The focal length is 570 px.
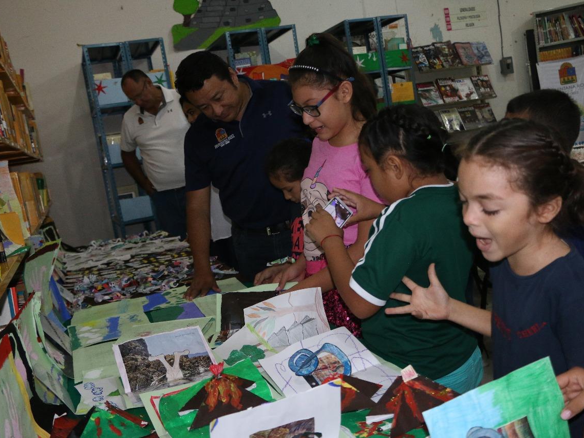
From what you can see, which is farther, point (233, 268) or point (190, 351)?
point (233, 268)

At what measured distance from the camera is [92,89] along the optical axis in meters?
5.17

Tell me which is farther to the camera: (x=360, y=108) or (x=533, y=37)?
(x=533, y=37)

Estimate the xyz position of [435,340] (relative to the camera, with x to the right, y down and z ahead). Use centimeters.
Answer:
(36, 30, 141)

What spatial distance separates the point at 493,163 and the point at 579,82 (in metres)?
7.09

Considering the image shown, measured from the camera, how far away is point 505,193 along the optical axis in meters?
1.05

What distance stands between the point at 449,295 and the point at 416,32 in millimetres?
6390

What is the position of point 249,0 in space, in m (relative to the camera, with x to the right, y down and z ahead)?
(-0.46, -2.35, 6.08)

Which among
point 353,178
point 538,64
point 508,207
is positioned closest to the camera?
point 508,207

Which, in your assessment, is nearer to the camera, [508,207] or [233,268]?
[508,207]

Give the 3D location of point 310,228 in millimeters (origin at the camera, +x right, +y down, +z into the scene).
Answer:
(53, 26, 1604)

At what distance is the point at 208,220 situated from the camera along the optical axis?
102 inches

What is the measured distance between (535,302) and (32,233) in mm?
2470

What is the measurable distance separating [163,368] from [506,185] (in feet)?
3.04

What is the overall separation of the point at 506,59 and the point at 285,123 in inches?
235

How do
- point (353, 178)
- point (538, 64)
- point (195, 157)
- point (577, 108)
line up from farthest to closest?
point (538, 64) → point (195, 157) → point (577, 108) → point (353, 178)

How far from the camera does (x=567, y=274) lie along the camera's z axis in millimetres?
1035

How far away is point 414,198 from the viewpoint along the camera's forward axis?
1329 mm

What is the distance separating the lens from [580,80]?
712 cm

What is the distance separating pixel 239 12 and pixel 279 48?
601 millimetres

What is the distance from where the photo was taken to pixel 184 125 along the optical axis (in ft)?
15.5

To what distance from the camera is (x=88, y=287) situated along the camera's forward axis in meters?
2.72

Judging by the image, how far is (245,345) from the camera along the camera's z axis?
59.9 inches
